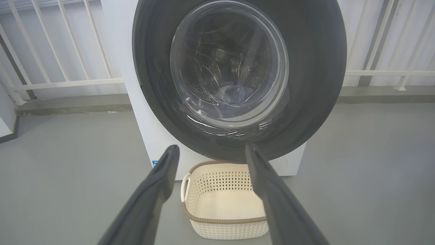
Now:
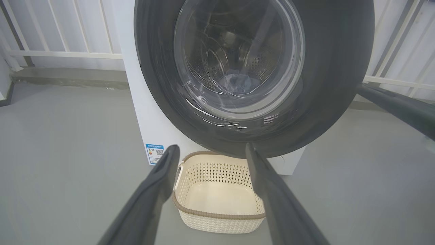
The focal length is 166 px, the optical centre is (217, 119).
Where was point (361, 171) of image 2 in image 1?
[364, 163]
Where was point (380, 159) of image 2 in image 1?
[381, 149]
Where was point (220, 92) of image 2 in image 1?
[217, 103]
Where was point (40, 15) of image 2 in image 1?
[40, 50]
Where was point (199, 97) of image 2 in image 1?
[199, 111]
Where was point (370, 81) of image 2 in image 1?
[362, 75]
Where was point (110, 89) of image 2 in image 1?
[112, 112]
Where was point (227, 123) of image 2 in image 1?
[226, 131]
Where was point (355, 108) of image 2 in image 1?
[351, 103]
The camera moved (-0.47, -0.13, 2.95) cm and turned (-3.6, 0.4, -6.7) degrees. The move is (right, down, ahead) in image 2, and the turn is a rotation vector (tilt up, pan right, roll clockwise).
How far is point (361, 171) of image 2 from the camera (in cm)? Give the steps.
Match in image 1: (364, 163)
Lens distortion: small
Corrected for the turn = (364, 163) rotated by (3.6, -0.4, 6.7) degrees = (354, 168)
Parallax in x = 354 - 361 = -7 px, too small to triangulate
Depth ~ 69.3 cm
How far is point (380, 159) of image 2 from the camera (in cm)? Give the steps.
Match in image 1: (381, 149)
Lens distortion: too large to triangulate
Depth ~ 76.4 cm
